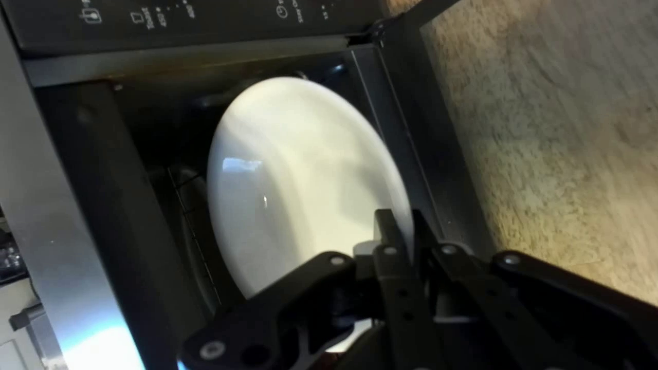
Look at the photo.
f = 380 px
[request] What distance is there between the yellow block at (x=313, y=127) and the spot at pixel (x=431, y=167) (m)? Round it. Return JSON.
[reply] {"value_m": null}
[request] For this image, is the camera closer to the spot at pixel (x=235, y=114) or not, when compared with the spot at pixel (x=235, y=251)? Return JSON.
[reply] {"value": true}
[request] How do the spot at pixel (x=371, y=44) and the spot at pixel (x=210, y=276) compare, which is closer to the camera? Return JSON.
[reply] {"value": "spot at pixel (x=371, y=44)"}
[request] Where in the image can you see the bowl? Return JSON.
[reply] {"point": [303, 170]}
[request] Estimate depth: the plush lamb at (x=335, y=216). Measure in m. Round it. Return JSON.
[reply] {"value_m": null}
